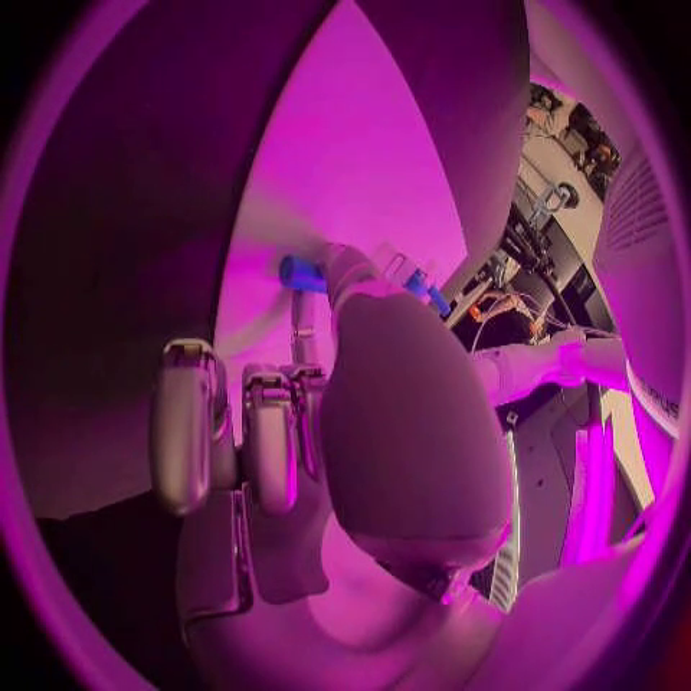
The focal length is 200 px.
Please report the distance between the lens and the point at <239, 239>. Around 7.5cm
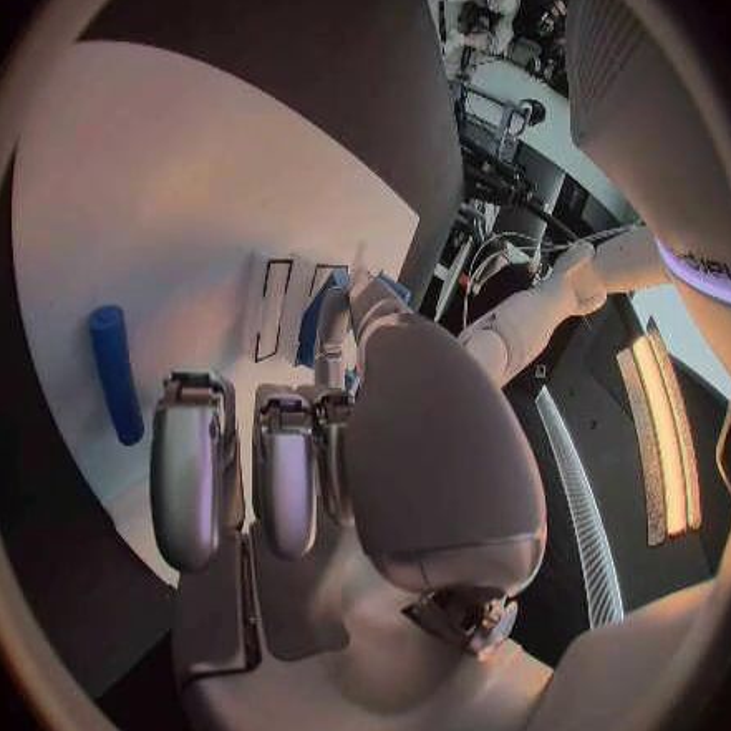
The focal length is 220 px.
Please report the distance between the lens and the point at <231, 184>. Around 7.9cm
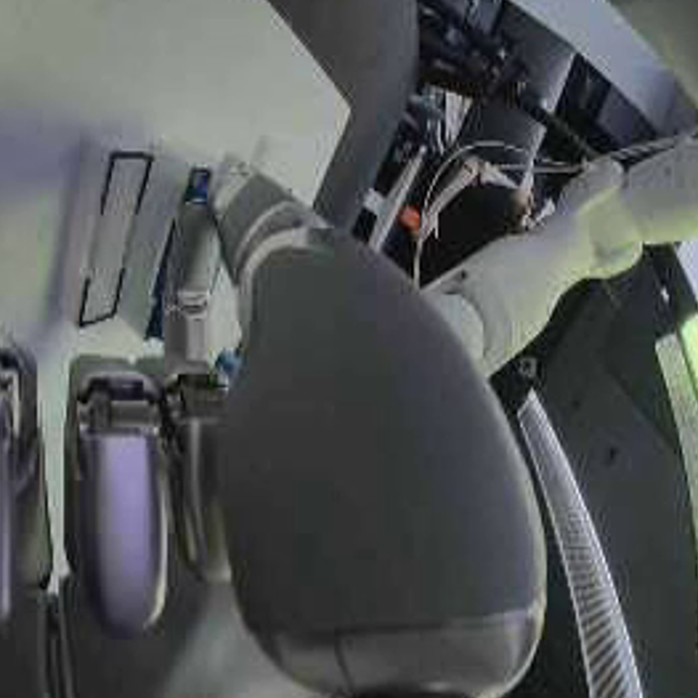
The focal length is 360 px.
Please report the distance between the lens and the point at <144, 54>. Around 8.7cm
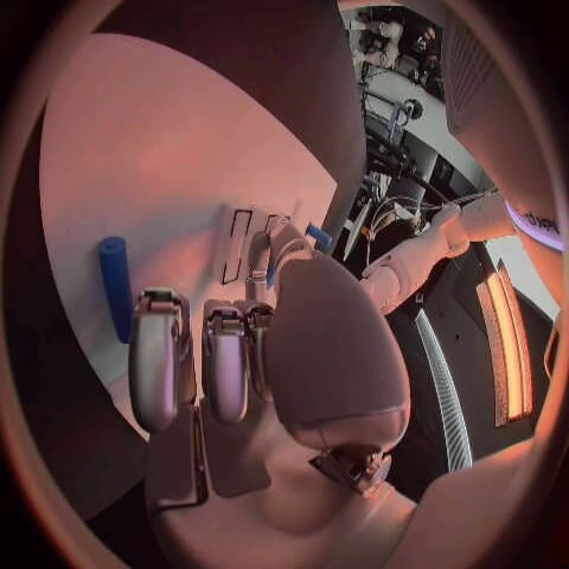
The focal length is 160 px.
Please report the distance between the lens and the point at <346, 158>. Around 29.0cm
